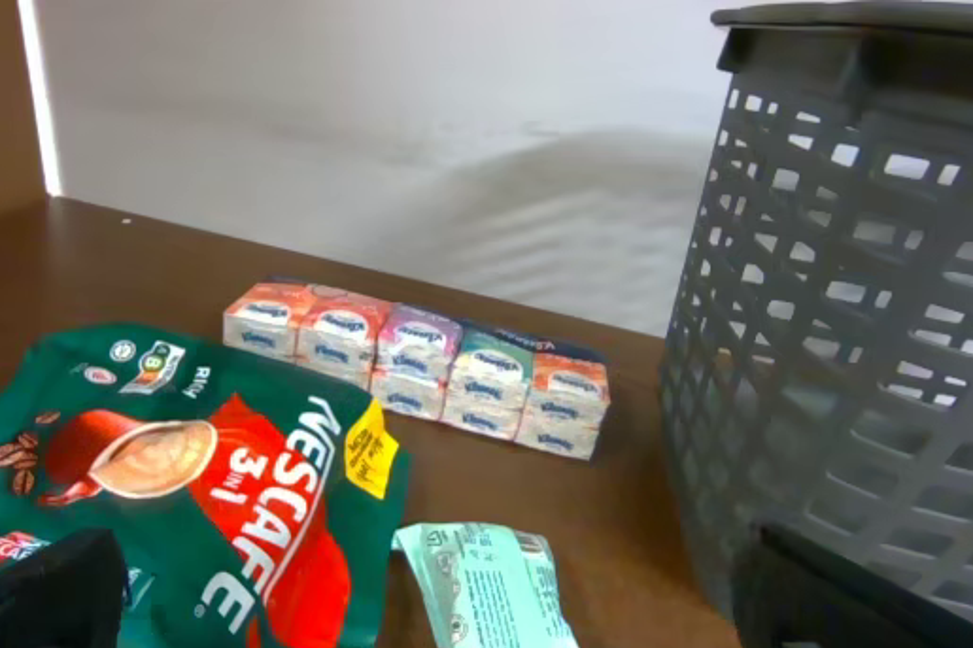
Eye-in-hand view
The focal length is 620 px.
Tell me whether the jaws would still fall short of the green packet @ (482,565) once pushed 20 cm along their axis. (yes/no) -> no
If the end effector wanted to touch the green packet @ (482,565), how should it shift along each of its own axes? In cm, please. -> right 2.0 / down 14.2 / forward 13.5
